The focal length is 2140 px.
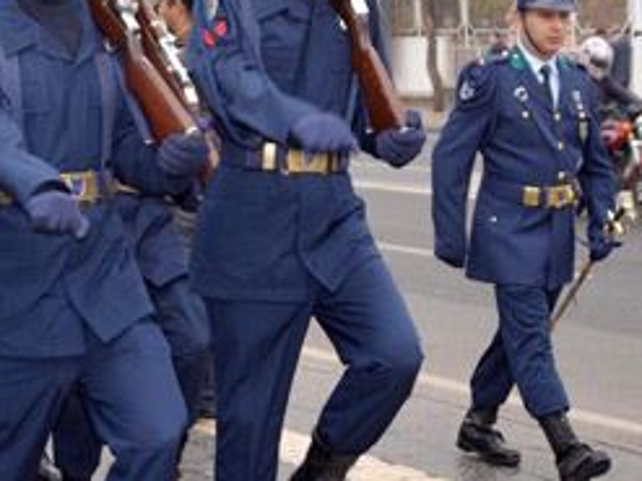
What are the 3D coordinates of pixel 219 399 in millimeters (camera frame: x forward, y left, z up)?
(6019, 285, -446)

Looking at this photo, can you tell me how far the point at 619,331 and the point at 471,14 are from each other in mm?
32415

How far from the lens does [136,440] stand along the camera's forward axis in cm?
542

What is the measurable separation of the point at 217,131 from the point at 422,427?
343 cm

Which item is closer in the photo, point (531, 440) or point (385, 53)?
point (385, 53)

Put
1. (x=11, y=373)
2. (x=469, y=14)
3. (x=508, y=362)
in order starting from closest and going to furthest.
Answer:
(x=11, y=373) < (x=508, y=362) < (x=469, y=14)

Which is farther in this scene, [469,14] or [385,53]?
[469,14]

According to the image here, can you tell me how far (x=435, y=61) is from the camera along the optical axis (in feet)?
141

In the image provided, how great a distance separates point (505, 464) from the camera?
8.37 metres

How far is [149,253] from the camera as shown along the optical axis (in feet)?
23.8

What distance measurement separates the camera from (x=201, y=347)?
24.1ft

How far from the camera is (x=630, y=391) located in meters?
10.2

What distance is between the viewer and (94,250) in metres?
5.59

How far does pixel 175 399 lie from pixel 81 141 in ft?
2.38

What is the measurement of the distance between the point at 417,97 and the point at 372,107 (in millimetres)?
41061

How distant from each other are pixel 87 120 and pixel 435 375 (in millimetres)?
5183

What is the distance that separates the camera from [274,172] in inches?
235

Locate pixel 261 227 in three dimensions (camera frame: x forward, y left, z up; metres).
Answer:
(5.94, 0.17, 0.04)

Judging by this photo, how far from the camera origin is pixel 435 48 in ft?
143

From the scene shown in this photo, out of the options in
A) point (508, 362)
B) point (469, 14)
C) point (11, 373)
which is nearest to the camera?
point (11, 373)

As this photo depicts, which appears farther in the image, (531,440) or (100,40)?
(531,440)

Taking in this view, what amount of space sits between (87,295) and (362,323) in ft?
3.05

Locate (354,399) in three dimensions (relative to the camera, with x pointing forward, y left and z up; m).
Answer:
(6.22, -0.10, -0.46)
